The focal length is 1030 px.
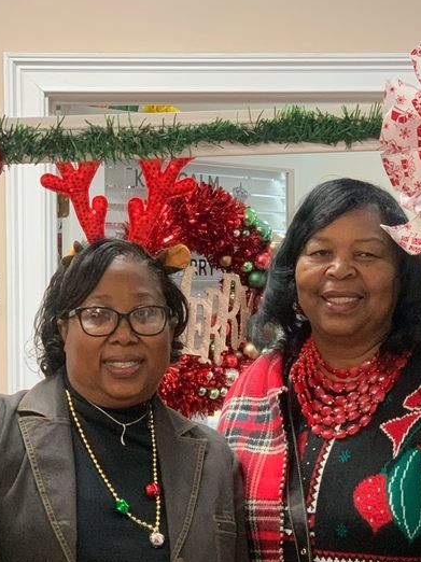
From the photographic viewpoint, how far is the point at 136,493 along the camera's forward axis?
1.16 meters

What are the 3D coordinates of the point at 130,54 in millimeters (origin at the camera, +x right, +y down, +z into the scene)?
(-204, -582, 2719)

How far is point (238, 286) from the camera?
1.36 meters

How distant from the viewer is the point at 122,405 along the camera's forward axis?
120cm

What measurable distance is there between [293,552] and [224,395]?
23 centimetres

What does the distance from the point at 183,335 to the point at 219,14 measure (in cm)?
168

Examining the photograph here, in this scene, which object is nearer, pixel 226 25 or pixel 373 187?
pixel 373 187

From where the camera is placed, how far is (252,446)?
4.23 ft

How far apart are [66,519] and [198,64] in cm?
179

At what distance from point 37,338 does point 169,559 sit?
1.08 feet

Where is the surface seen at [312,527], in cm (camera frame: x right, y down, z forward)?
(12, 30, 124)

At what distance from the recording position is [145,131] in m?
1.22

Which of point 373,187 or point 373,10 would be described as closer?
point 373,187

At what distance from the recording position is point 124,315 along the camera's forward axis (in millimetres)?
1190

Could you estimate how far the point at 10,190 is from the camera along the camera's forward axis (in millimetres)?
1466

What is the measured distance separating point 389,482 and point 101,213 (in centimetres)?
48

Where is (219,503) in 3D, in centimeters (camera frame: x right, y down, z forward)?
(1, 27, 122)

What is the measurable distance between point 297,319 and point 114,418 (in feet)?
1.03

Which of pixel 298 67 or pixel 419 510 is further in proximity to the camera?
pixel 298 67

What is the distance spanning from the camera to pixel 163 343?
1199mm

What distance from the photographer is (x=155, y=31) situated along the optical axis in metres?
2.75
